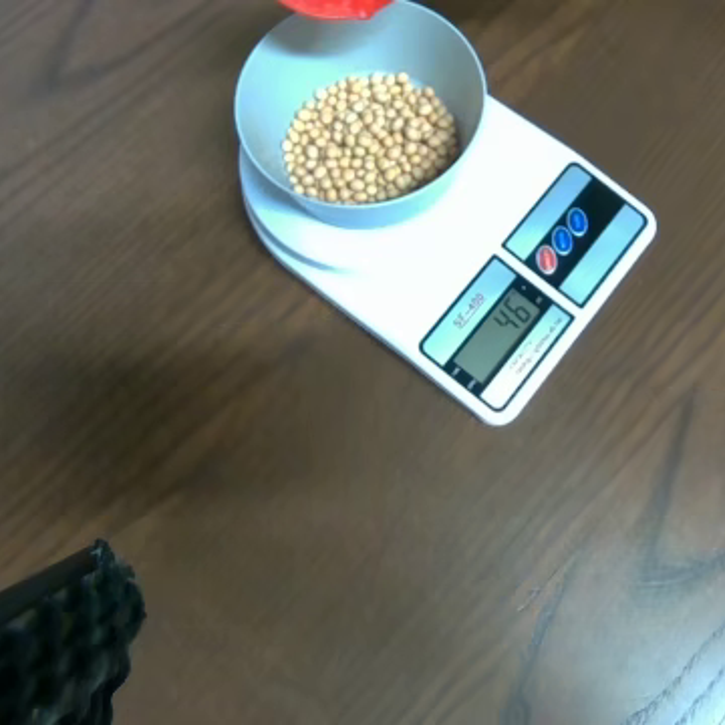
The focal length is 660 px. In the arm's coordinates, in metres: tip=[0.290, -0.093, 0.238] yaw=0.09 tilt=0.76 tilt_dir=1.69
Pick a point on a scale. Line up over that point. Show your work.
Scale: pixel (478, 282)
Going straight down, the gripper lands at: (450, 579)
Gap right in the picture ~ 0.014 m
Gap up in the picture ~ 0.149 m
Picture right, in the arm's axes = (cos(yaw), sin(yaw)) = (cos(0.09), sin(0.09)) = (0.996, 0.090)
Picture up, in the arm's axes = (-sin(yaw), cos(yaw)) = (-0.090, 0.996)
Move = gap right * picture right + gap up * picture up = 0.014 * (0.996, 0.090) + 0.149 * (-0.090, 0.996) = (0.001, 0.150) m
New position = tip + move = (0.290, -0.093) + (0.001, 0.150) = (0.291, 0.057) m
Length of the move = sqrt(0.001**2 + 0.150**2) = 0.150 m
Lined up before the move (within 0.02 m)? 0.150 >= 0.02, so no
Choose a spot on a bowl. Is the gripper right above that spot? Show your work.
Bowl: pixel (317, 51)
Going straight down, the gripper lands at: (450, 579)
Gap right in the picture ~ -0.069 m
Gap up in the picture ~ 0.260 m
Picture right, in the arm's axes = (cos(yaw), sin(yaw)) = (cos(0.09), sin(0.09)) = (0.996, 0.090)
Picture up, in the arm's axes = (-sin(yaw), cos(yaw)) = (-0.090, 0.996)
Move = gap right * picture right + gap up * picture up = -0.069 * (0.996, 0.090) + 0.260 * (-0.090, 0.996) = (-0.092, 0.253) m
New position = tip + move = (0.290, -0.093) + (-0.092, 0.253) = (0.198, 0.160) m
Length of the move = sqrt((-0.092)**2 + 0.253**2) = 0.269 m
Lined up (within 0.02 m)? 0.269 >= 0.02, so no
